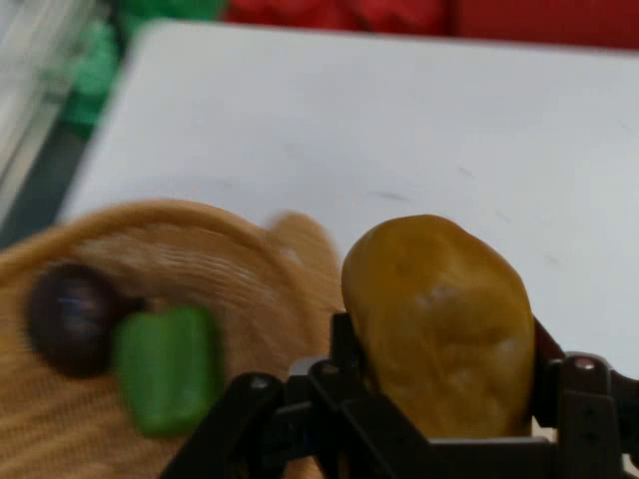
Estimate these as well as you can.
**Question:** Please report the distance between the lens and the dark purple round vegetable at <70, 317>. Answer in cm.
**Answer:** 40.5 cm

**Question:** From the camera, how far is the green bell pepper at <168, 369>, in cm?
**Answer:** 38.5 cm

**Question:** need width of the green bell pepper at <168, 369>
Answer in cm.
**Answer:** 7.0 cm

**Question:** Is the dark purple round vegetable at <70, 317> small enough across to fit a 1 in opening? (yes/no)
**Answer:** No

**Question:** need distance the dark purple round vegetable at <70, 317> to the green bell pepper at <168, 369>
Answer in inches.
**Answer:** 3.1 in

